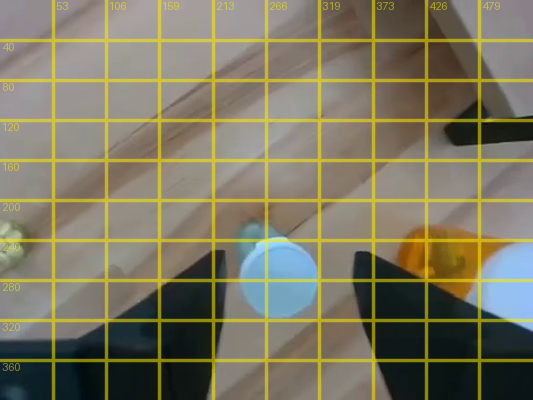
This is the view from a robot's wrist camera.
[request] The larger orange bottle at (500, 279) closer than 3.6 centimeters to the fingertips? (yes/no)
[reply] no
